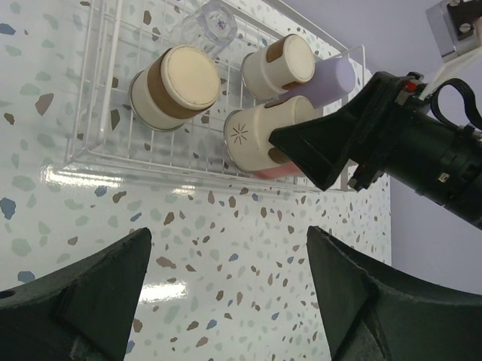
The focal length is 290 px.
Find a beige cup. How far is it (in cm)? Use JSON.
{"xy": [179, 86], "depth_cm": 28.0}
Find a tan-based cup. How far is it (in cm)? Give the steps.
Pixel: (282, 67)
Opposite edges: (245, 84), (312, 52)
Span in pixels = √((312 − 245)² + (84 − 52)²) = 74 px
Actual span ≈ 10.6 cm
Distance = focal length × actual span / span in pixels = 290 × 10.6 / 74 = 41.5 cm
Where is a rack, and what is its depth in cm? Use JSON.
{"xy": [128, 30], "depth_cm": 38.3}
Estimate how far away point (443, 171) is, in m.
0.213
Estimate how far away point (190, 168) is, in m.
0.431
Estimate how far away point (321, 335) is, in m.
0.601
